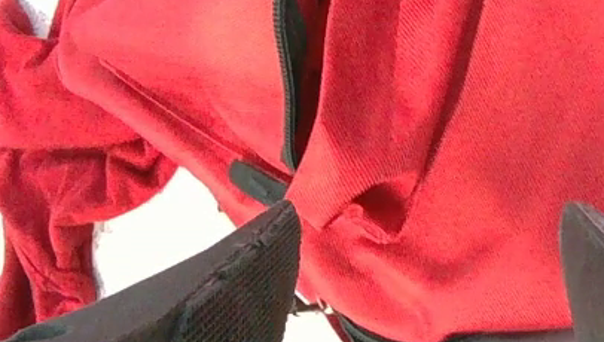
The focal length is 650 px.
Question: What distance is pixel (43, 182) from the camera at?
Answer: 52.5 cm

Question: Distance of pixel (487, 60) relative to pixel (76, 27)?
Answer: 19.2 cm

Question: how far between pixel (377, 39) and pixel (43, 182)
Answer: 38.9 cm

Question: Measured from the camera, is pixel (487, 60) farther than pixel (213, 21)? Return a boolean.
Answer: False

Question: Say the depth of pixel (524, 296).
Answer: 22.3 cm

